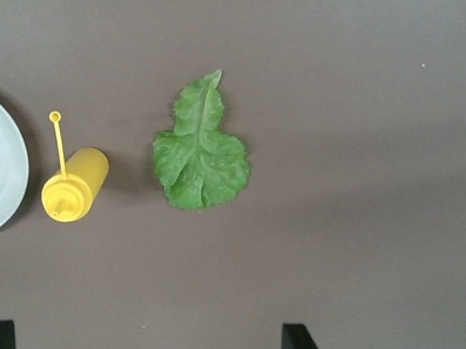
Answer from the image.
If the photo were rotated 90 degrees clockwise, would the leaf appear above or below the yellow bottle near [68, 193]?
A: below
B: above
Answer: A
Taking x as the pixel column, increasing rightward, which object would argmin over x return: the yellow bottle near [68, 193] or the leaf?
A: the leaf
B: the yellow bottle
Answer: B
